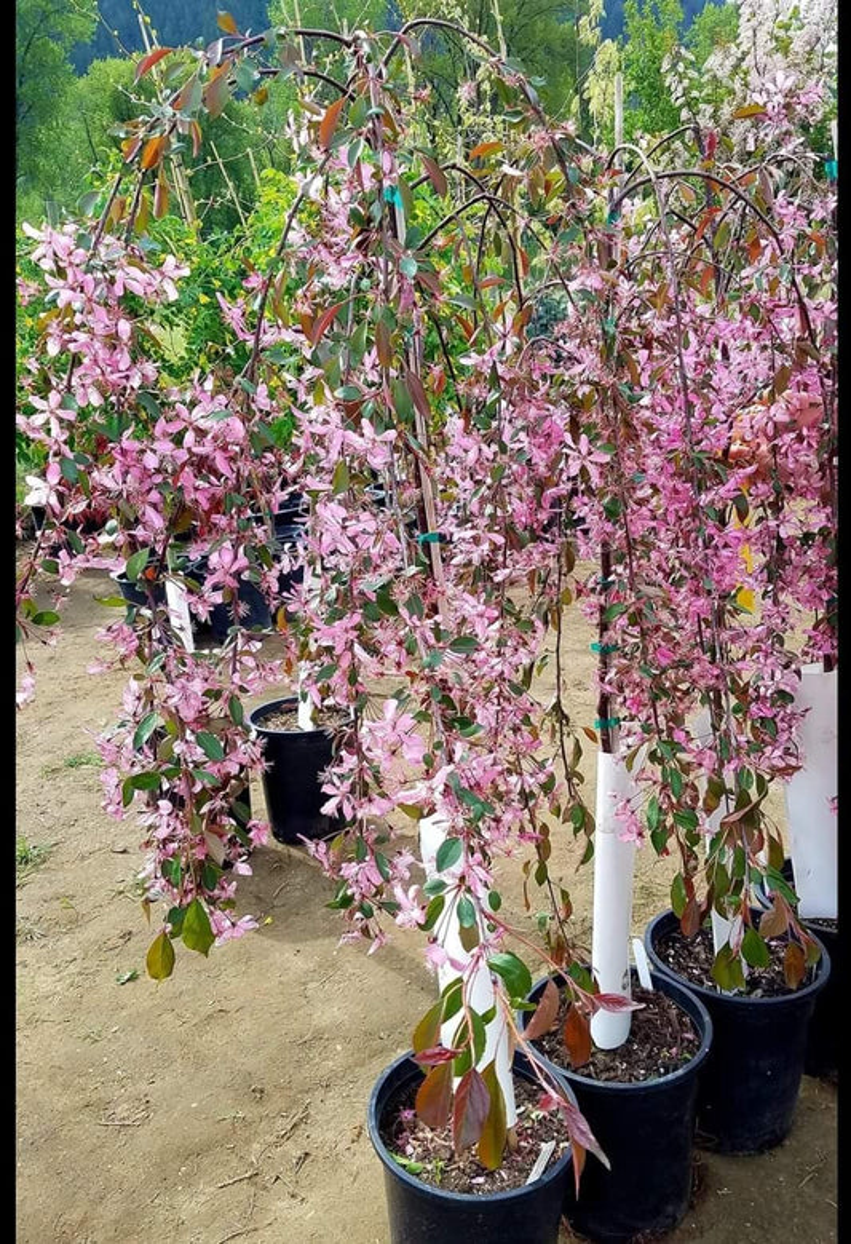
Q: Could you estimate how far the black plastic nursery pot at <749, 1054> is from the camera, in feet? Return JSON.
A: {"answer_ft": 7.7}
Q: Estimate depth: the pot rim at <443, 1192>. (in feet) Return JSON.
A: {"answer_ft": 6.5}
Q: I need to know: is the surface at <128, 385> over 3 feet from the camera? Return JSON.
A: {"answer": true}
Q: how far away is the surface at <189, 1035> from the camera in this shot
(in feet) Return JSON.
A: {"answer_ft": 9.0}
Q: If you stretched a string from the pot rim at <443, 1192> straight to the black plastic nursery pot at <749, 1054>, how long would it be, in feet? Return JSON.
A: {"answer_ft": 2.0}
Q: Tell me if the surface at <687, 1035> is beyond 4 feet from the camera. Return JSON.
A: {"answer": true}
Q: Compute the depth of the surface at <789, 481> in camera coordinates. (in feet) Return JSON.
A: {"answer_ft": 7.0}
